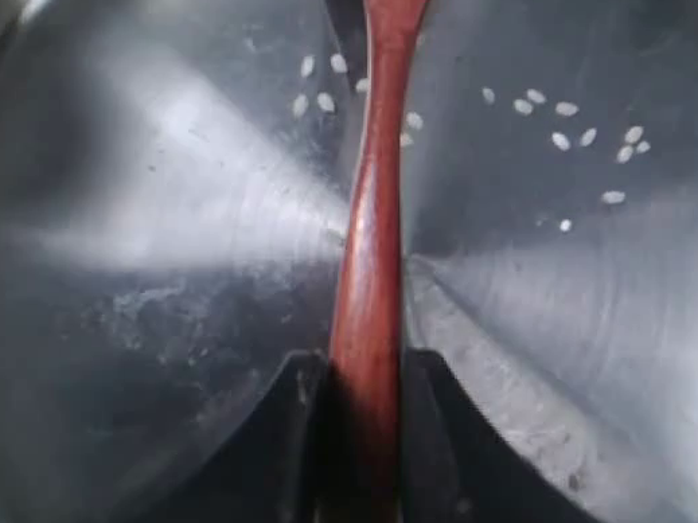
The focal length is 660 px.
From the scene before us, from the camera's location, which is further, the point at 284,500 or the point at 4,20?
the point at 4,20

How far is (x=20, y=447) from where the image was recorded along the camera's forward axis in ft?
0.451

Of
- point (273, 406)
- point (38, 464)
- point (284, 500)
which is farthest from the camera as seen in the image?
point (38, 464)

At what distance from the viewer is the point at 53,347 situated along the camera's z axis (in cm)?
14.4

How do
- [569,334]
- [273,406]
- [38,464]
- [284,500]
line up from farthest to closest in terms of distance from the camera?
[569,334]
[38,464]
[273,406]
[284,500]

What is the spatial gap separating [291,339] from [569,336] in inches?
2.62

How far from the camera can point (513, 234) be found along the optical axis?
0.162 meters

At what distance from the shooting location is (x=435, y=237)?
161 millimetres

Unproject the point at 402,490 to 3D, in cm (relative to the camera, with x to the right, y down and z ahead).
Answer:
(0.8, 3.3, 9.7)

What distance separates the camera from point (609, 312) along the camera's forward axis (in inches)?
6.33

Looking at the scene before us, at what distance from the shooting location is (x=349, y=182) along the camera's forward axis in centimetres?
16.0

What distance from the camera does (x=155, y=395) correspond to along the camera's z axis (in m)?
0.148

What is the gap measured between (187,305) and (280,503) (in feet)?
0.283

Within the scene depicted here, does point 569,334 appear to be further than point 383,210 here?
Yes

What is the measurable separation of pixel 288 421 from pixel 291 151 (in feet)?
0.274

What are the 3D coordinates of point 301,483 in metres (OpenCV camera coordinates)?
(-0.006, 0.026, 0.081)

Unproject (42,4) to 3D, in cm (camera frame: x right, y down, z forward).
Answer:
(-6.7, -5.6, 14.5)

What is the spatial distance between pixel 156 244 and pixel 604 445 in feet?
0.372

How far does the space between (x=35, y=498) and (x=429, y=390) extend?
8.6 cm

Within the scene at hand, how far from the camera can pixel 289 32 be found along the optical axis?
0.161m

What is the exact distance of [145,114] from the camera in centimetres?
15.5

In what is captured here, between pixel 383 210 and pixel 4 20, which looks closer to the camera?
pixel 383 210

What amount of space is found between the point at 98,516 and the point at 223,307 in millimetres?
48
